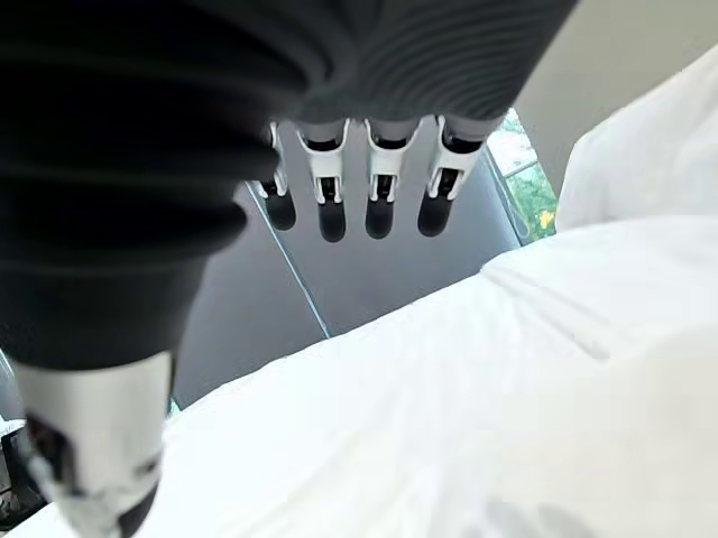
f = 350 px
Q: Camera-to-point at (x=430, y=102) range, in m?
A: The distance between the camera and the point at (x=430, y=102) comes out to 0.082 meters.
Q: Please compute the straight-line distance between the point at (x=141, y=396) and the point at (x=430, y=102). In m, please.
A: The distance of the point at (x=141, y=396) from the point at (x=430, y=102) is about 0.090 meters.
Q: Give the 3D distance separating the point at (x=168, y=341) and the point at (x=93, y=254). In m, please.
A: In the real scene, the point at (x=168, y=341) and the point at (x=93, y=254) are separated by 0.023 meters, point to point.
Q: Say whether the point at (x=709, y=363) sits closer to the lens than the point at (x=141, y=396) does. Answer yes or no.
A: No
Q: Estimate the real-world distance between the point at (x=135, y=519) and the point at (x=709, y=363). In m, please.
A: Between the point at (x=135, y=519) and the point at (x=709, y=363), the distance is 0.291 meters.
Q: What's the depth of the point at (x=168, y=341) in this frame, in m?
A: The distance from the camera to the point at (x=168, y=341) is 0.070 meters.
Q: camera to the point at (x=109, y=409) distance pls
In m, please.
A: The photo places the point at (x=109, y=409) at a depth of 0.071 meters.
